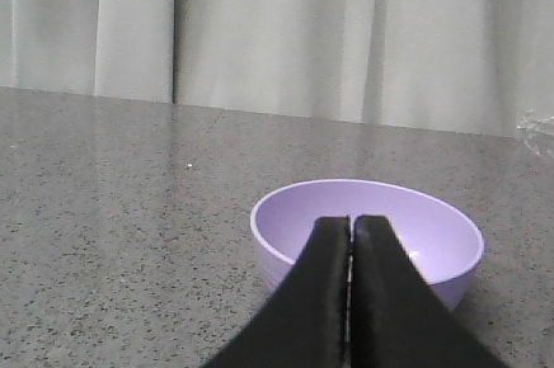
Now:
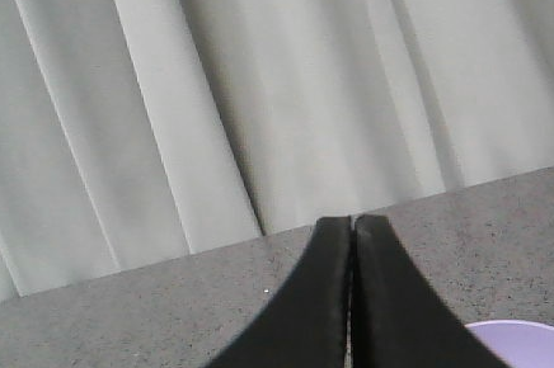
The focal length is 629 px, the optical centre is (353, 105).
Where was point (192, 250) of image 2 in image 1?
[97, 92]
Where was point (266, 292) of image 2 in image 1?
[163, 140]
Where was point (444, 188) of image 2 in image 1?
[360, 117]
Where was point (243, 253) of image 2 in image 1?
[150, 113]
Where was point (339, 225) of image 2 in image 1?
on the gripper
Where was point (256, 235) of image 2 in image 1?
[166, 99]
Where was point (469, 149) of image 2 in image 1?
[396, 92]
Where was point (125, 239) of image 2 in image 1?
[32, 56]
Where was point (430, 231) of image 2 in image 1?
[337, 143]
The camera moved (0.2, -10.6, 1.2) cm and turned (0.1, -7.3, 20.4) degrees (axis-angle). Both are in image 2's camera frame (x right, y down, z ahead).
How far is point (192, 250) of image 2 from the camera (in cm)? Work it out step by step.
Match in image 1: (97, 92)
Lens distortion: small
Without the rotation = (97, 92) rotated by (-0.1, 7.3, -20.4) degrees = (196, 166)
Parallax in y = 166 - 250 = -84 px
Pixels from centre = 166 - 105 = 61 px
Depth = (focal length * move down - pixels from centre * move ahead) / parallax = (629 * (-10.6) - 61 * 1.2) / (-84) = (-6667.4 - 73.2) / (-84) = -6740.6 / (-84) = 80.2 cm
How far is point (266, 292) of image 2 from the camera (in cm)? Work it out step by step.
Match in image 1: (163, 140)
Lens distortion: small
Without the rotation = (163, 140) rotated by (-0.1, 7.3, -20.4) degrees = (269, 189)
Parallax in y = 189 - 292 = -103 px
Pixels from centre = 189 - 105 = 84 px
Depth = (focal length * move down - pixels from centre * move ahead) / parallax = (629 * (-10.6) - 84 * 1.2) / (-103) = (-6667.4 - 100.8) / (-103) = -6768.2 / (-103) = 65.7 cm
